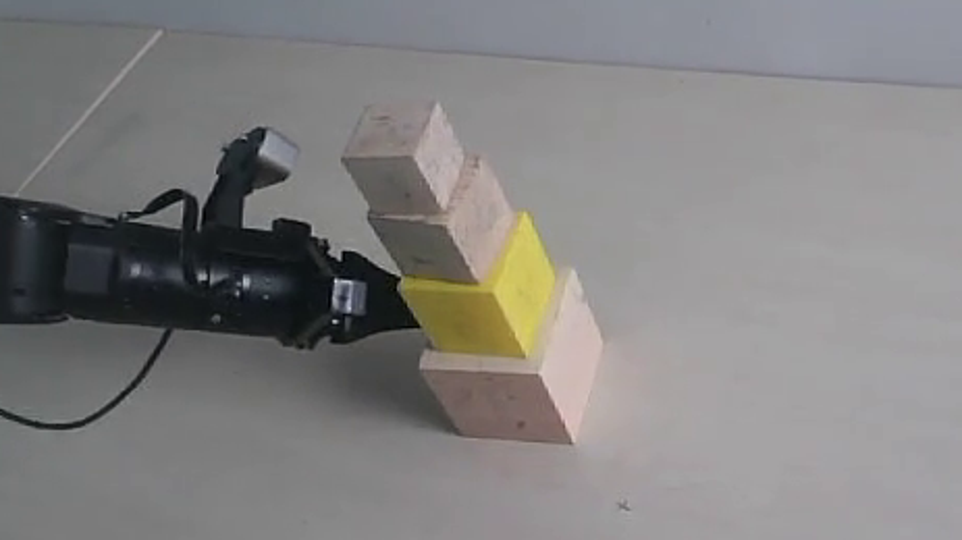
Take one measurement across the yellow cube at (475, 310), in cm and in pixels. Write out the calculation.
Real size ≈ 8.0 cm
Edges: (428, 337), (551, 268)
Apparent size = √((551 − 428)² + (337 − 268)²) = 141 px
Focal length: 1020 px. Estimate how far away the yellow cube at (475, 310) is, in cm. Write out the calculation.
Depth = focal length × real size / apparent size = 1020 × 8.0 / 141 = 57.9 cm
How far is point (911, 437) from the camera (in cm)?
59.1
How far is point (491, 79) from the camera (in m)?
0.88
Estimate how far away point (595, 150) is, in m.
0.80
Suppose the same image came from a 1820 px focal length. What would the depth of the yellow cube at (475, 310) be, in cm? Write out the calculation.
Depth = focal length × real size / apparent size = 1820 × 8.0 / 141 = 103.3 cm
